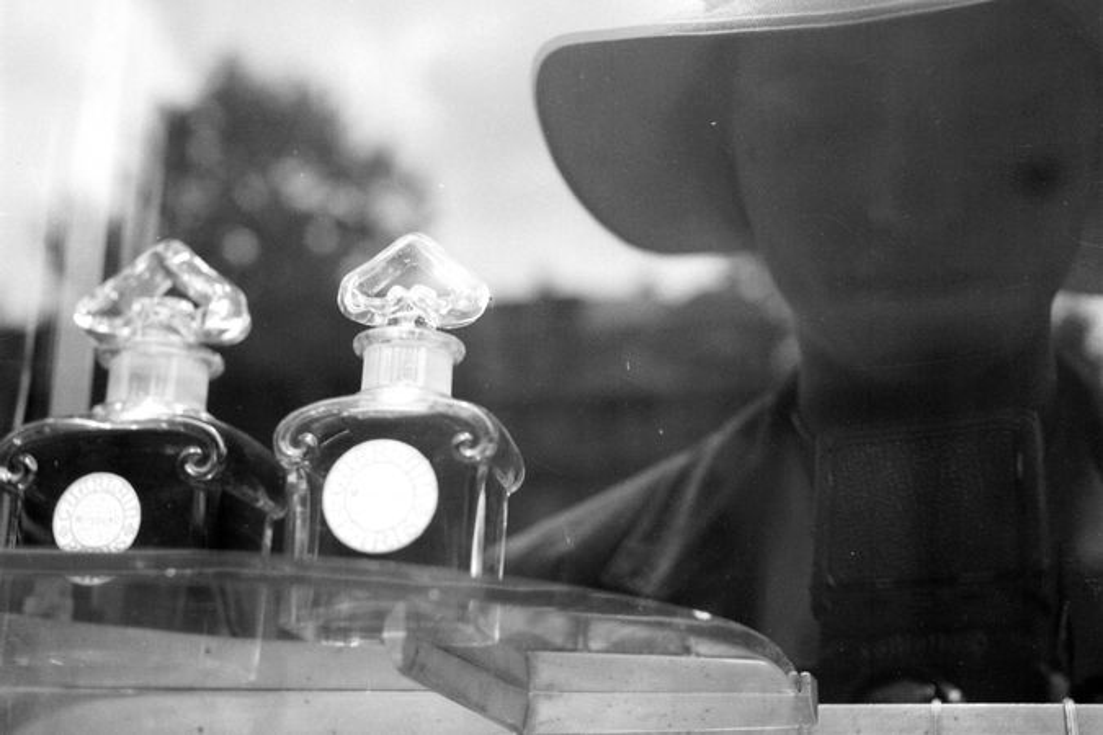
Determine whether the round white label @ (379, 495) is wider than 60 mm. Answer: no
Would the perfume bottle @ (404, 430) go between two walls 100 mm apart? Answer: yes
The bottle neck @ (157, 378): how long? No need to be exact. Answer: Around 31 mm long.
